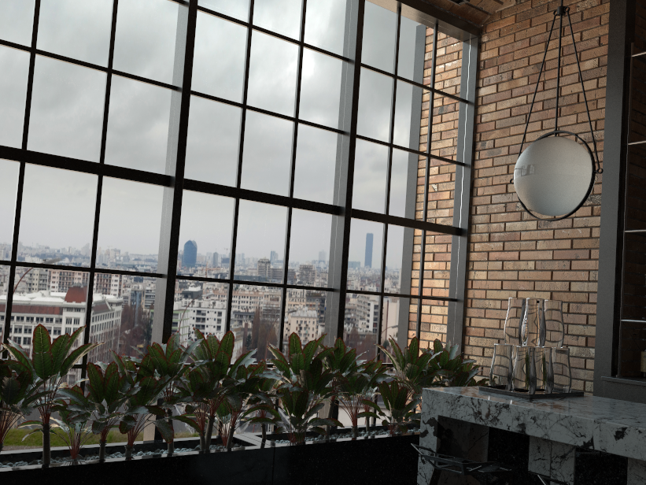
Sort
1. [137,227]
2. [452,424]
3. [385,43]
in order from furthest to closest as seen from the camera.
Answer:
1. [385,43]
2. [137,227]
3. [452,424]

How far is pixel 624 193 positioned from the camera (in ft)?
14.7

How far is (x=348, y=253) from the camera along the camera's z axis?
468 cm

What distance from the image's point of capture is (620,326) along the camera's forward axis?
172 inches

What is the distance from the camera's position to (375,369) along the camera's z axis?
4521 mm

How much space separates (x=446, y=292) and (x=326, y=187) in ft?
4.49

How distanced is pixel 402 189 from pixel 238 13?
1.68 meters

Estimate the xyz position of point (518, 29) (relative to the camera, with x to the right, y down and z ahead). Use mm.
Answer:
(1475, -1600, 5255)

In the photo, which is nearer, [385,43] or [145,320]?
[145,320]

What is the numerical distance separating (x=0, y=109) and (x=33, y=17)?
504mm

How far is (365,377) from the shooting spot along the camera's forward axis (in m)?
4.11

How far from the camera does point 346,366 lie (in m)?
4.15

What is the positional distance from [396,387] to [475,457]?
1.46 m

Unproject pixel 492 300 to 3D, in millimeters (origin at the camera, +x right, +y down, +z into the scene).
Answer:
(1268, 433, 5181)

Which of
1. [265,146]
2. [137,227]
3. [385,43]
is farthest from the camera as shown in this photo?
[385,43]

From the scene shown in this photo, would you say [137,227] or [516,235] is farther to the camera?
[516,235]

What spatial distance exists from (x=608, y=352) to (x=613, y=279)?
46 cm

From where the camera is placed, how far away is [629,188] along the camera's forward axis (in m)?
4.55

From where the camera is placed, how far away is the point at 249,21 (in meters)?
4.36

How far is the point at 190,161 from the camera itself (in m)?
4.09

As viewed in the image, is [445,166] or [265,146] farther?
[445,166]

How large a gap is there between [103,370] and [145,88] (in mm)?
1561

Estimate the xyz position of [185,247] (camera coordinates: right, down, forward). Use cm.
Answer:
(-79, 3, 406)
